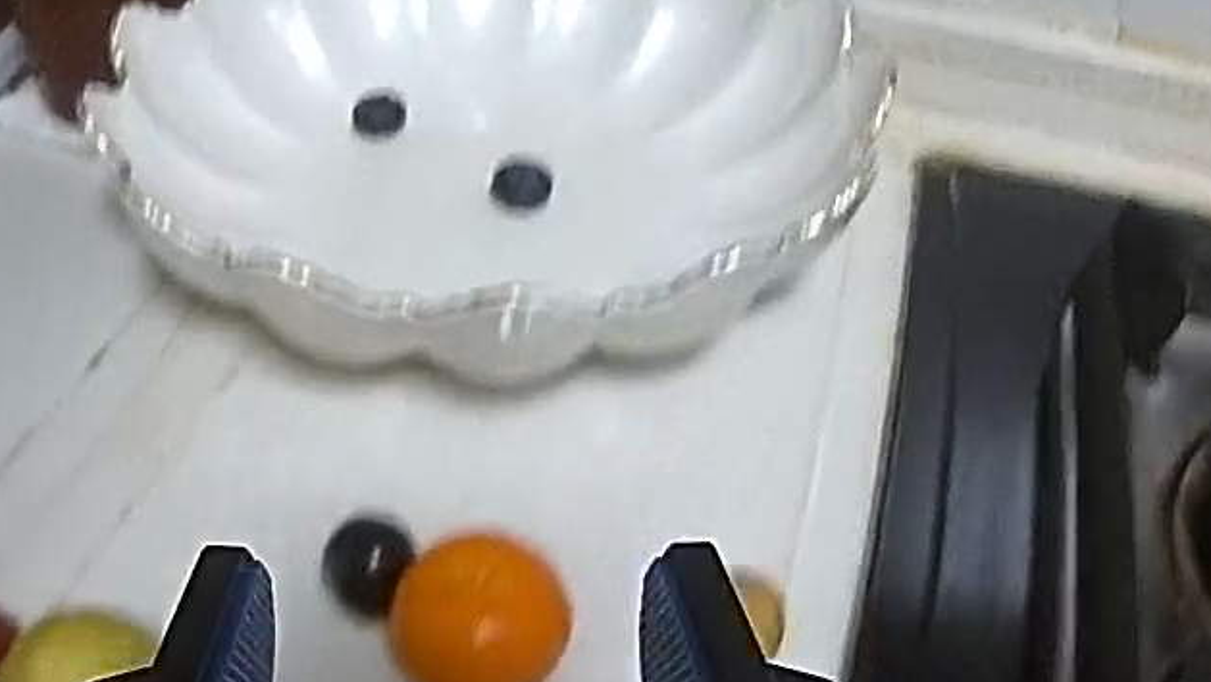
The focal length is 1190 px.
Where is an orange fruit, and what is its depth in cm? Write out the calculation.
Pixel: (476, 621)
Edges: (395, 597), (567, 640)
Size in the image = sqrt((567 - 395)^2 + (640 - 597)^2) = 177 px
Physical size: about 4.3 cm
Distance from the camera = focal length * physical size / size in the image = 1190 * 4.3 / 177 = 28.9 cm
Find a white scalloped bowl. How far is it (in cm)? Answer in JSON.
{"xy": [690, 101], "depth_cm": 48.2}
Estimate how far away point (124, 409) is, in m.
0.37
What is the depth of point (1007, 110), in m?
0.49
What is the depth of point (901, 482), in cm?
33.1
